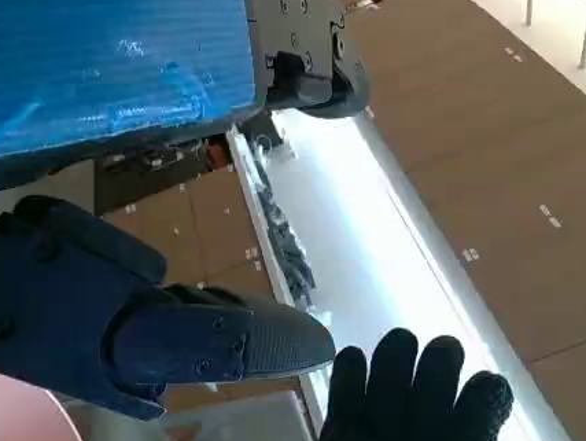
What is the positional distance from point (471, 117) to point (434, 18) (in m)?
0.87

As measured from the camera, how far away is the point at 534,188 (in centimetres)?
223.7

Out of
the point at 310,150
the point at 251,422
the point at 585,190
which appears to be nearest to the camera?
the point at 251,422

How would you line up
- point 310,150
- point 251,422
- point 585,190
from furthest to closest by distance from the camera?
point 310,150 > point 585,190 > point 251,422

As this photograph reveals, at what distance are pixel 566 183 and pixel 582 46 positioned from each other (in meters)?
1.21

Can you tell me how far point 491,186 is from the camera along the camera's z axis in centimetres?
230.0

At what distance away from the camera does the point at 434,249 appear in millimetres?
2276

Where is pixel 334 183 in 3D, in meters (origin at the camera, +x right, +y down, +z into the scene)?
(0.224, -0.203, 2.982)

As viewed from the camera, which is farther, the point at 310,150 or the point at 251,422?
the point at 310,150

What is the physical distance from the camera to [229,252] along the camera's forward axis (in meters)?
2.50

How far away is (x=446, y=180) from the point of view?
2389 mm

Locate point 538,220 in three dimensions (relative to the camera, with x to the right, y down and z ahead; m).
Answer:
(0.956, 0.000, 2.141)

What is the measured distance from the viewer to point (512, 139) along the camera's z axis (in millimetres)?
2427

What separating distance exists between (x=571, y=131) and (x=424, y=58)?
2.931 ft

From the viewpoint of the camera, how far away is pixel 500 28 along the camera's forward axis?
114.84 inches

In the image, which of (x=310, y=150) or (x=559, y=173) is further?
(x=310, y=150)

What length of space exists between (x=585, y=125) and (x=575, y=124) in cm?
3.8

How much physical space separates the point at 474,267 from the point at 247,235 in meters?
1.02

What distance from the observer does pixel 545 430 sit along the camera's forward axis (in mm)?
1727

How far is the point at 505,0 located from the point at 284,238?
2125mm

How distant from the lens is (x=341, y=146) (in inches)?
124.84

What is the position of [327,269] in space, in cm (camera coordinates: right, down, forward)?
(16.2, 23.7, 259.5)
